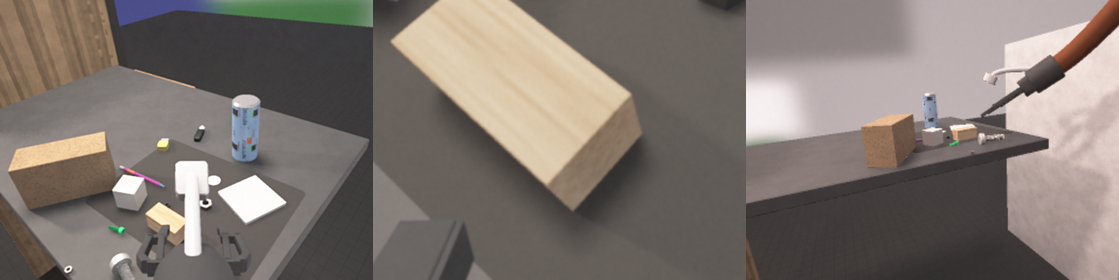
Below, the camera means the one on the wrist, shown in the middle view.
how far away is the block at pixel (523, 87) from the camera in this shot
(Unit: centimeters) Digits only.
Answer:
14.3
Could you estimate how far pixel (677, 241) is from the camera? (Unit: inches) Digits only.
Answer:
5.9
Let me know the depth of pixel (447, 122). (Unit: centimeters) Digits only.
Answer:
18.1
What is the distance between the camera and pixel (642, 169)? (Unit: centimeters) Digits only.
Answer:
16.0
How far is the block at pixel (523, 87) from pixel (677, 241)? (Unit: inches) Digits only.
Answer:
2.4
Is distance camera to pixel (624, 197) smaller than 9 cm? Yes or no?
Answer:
no
